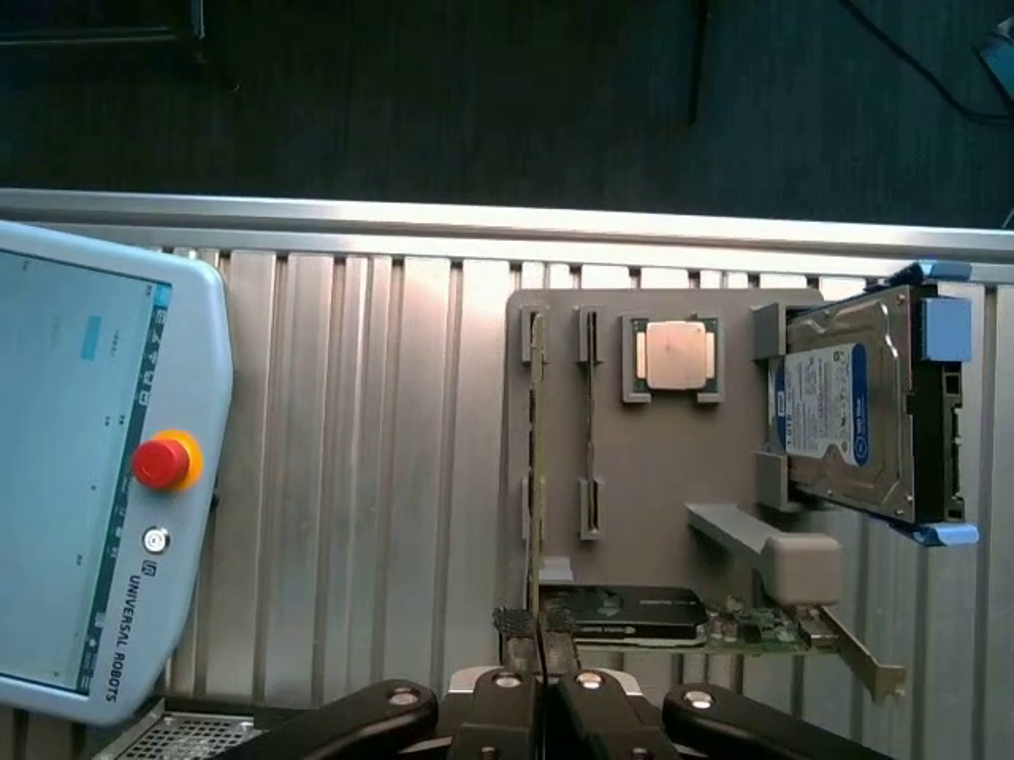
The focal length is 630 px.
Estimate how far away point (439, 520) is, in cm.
41.4
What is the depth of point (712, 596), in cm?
40.1
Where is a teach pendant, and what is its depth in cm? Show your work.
Pixel: (97, 475)
Endpoints: (116, 244), (116, 724)
Size in pixels = 724 - 244 = 480 px
True size: about 29.5 cm
Distance from the camera = focal length * true size / size in pixels = 630 * 29.5 / 480 = 38.7 cm
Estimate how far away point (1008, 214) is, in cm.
129.0
